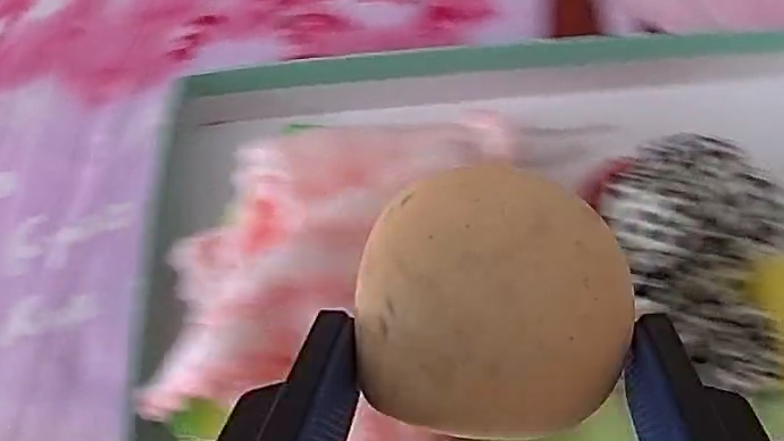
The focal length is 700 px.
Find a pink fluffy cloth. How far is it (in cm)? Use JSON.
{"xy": [255, 279], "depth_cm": 17.8}
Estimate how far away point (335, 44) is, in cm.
31.9
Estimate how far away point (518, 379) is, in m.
0.107
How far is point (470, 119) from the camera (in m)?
0.290
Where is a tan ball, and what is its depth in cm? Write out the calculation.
Pixel: (494, 305)
Opposite edges: (356, 302), (633, 302)
Size in the image = 633 - 356 = 277 px
Real size: about 4.7 cm
Depth = focal length * real size / size in the image = 700 * 4.7 / 277 = 11.9 cm
